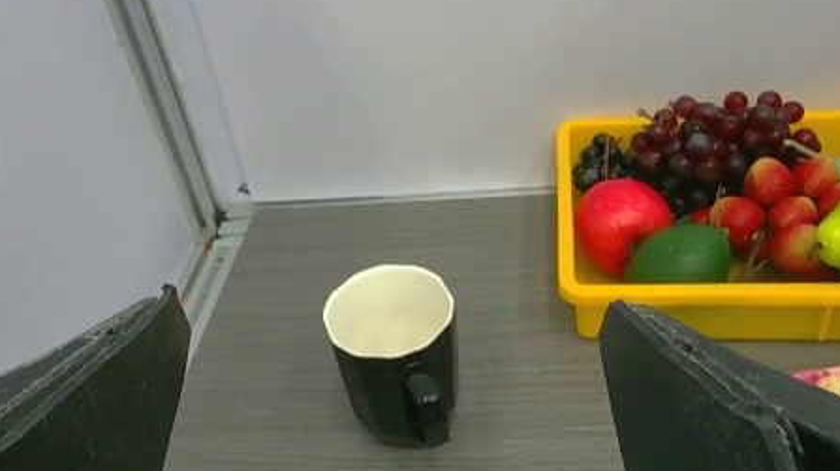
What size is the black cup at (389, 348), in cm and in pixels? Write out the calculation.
Real size: about 12.1 cm
Opposite edges: (389, 265), (389, 443)
Apparent size = 443 - 265 = 178 px
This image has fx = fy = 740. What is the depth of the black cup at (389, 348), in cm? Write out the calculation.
Distance from the camera = focal length * real size / apparent size = 740 * 12.1 / 178 = 50.3 cm
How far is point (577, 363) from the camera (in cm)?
55.3
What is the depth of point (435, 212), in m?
0.73
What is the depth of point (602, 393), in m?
0.53
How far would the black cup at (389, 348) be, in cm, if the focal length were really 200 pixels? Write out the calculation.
Distance from the camera = focal length * real size / apparent size = 200 * 12.1 / 178 = 13.6 cm
